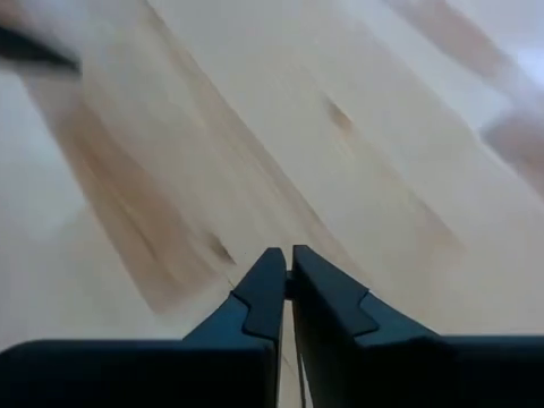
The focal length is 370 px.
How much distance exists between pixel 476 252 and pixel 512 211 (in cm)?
2.8

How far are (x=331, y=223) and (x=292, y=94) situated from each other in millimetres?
76

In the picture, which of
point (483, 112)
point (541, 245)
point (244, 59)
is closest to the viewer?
point (541, 245)

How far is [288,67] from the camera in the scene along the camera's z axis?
211 mm

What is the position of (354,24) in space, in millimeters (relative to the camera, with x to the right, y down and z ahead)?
(48, -105, 216)

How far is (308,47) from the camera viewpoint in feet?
0.70

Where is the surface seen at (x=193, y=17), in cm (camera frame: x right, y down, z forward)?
(-4.9, -11.6, 22.7)

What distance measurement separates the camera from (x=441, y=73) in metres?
0.20

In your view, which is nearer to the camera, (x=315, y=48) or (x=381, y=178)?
(x=381, y=178)

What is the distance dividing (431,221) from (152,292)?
140mm

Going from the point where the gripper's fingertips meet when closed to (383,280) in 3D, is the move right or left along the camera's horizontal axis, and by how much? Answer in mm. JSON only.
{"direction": "right", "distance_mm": 44}

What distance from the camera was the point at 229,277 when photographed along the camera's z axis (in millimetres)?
180

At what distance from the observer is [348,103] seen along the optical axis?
202 mm

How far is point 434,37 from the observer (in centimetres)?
20.9

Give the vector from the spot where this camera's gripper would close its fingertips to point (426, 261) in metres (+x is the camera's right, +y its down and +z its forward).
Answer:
(0.065, 0.009, 0.066)

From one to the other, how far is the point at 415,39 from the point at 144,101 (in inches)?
6.26

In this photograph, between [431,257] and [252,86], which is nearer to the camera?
[431,257]

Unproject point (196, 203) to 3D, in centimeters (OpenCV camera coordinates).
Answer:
(-3.9, 0.0, 19.2)

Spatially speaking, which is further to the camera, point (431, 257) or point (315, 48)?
point (315, 48)

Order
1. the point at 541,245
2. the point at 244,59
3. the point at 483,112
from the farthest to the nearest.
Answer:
the point at 244,59 > the point at 483,112 > the point at 541,245

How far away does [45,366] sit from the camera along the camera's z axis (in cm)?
3.4

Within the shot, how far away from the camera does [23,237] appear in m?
0.19

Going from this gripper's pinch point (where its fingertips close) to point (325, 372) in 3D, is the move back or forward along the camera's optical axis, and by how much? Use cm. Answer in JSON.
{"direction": "back", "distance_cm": 3.8}

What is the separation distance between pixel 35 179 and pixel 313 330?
0.19 m

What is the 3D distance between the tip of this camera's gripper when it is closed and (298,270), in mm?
20

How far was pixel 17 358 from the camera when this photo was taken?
0.03 m

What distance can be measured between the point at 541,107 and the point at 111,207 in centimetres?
23.1
